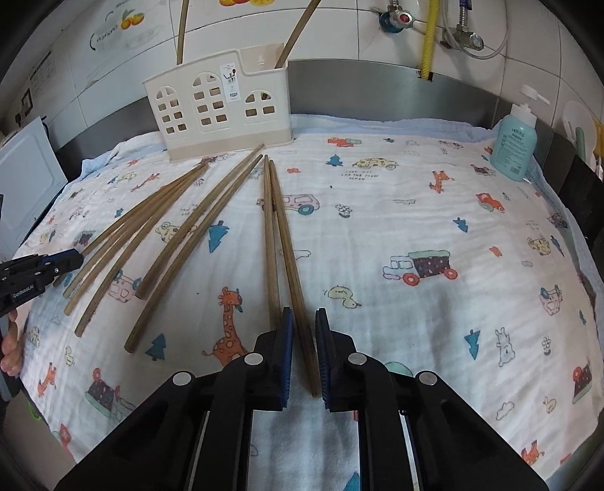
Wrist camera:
depth at the spot at (263,431)	89 mm
the spot at (363,311) depth value	130 mm
camera-to-spot at (284,102) distance	241 mm
the spot at (470,294) observed depth	126 mm
